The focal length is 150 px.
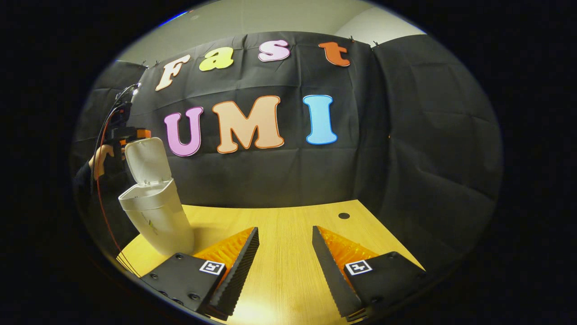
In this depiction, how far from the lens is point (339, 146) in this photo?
75.0 centimetres

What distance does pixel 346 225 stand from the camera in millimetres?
533

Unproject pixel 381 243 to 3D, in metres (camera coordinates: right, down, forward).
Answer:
(0.341, 0.316, 0.376)

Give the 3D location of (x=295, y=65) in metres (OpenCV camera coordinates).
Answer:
(0.045, -0.642, 0.690)

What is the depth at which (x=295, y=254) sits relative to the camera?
39.3 centimetres

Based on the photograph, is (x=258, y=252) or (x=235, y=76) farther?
(x=235, y=76)

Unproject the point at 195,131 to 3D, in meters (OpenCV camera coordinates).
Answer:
(-0.501, -0.204, 0.684)

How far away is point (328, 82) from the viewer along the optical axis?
2.340 ft

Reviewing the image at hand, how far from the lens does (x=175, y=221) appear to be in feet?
1.070

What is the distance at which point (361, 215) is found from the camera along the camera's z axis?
1.968 feet

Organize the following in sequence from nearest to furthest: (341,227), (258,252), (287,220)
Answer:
(258,252) → (341,227) → (287,220)

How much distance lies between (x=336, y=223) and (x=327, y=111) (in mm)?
615

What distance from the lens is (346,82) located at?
72.3 centimetres

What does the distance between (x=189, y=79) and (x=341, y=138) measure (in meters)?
1.030

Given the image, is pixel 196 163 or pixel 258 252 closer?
pixel 258 252

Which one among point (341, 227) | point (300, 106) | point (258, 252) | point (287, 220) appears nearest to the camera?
point (258, 252)

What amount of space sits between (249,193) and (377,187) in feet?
2.545

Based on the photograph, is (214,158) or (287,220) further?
(214,158)

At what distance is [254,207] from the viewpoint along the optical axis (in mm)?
767

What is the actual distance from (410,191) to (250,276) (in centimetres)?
93.6

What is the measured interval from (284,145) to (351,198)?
0.515 m

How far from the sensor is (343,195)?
2.594ft

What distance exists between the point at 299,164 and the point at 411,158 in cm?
68.3
